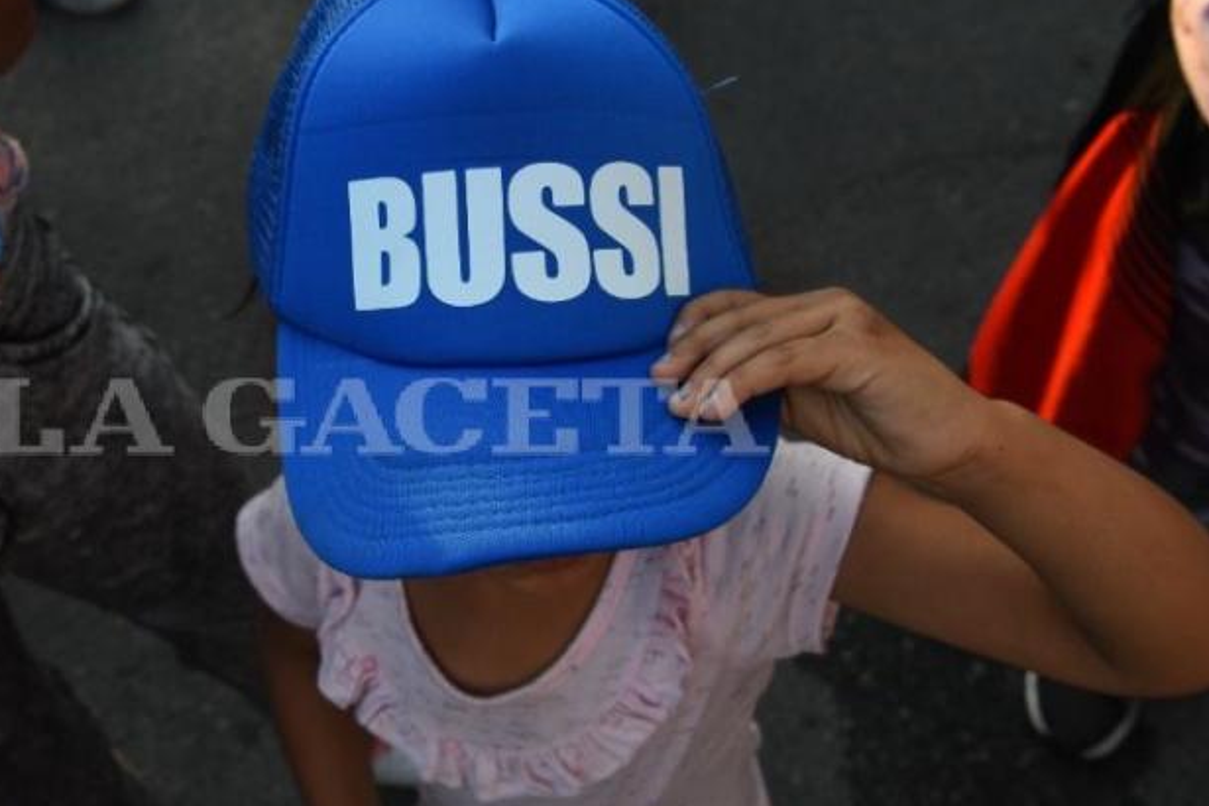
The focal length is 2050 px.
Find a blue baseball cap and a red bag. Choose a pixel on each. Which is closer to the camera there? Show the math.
Blue baseball cap: pixel (488, 262), depth ≈ 81.7 cm
Red bag: pixel (1088, 295), depth ≈ 120.6 cm
Depths: 81.7 < 120.6
Closer: blue baseball cap
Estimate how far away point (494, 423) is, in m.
0.834
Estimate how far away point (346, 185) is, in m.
0.837
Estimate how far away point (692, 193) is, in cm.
83.5
